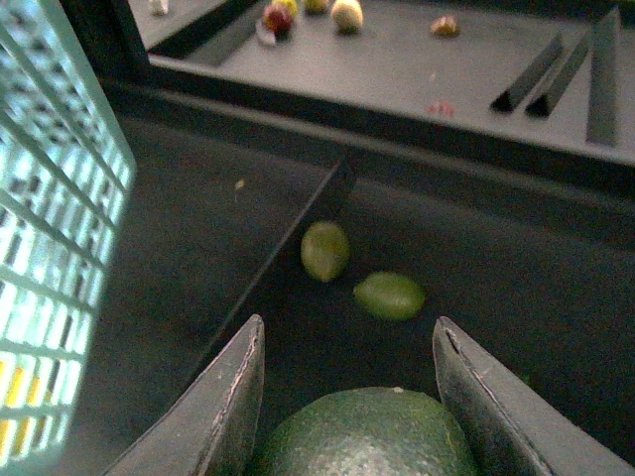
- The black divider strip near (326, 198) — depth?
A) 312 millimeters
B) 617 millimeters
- B
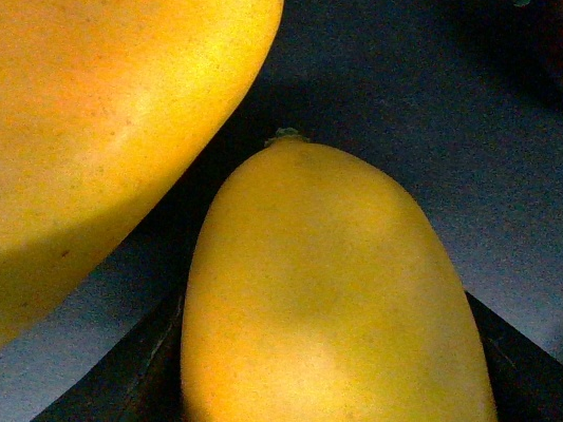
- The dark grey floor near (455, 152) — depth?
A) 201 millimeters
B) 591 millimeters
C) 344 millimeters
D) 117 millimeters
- D
